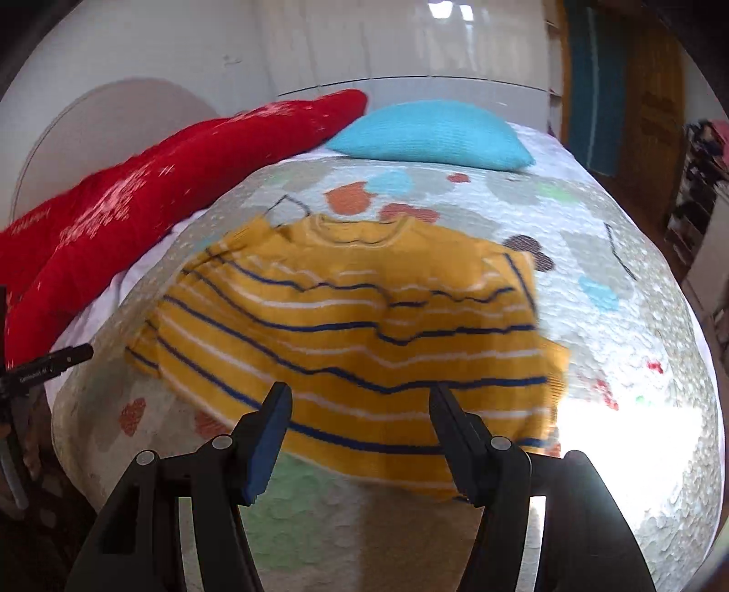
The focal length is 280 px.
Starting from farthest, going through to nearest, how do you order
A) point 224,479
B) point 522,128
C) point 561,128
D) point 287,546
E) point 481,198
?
point 561,128 → point 522,128 → point 481,198 → point 287,546 → point 224,479

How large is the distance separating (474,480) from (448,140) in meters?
0.56

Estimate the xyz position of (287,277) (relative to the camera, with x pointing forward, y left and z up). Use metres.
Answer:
(0.279, 0.075, 0.037)

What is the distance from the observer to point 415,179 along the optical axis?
1.496 ft

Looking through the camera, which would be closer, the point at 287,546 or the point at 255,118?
the point at 287,546

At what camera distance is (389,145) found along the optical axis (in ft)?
1.64

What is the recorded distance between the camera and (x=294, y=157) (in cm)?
73.1

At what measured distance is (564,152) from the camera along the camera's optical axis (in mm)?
639

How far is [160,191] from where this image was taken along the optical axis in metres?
0.44

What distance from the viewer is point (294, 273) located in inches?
11.08

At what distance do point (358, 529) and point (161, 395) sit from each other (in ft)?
0.75

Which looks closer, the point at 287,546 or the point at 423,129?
the point at 287,546

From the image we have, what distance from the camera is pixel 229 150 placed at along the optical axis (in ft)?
1.81

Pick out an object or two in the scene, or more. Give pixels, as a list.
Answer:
- quilt (638, 437)

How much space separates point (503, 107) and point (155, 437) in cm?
224.9

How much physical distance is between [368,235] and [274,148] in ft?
1.79

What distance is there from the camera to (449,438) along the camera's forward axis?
8.4 cm

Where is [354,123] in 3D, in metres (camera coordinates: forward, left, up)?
(0.528, 0.015, 0.428)
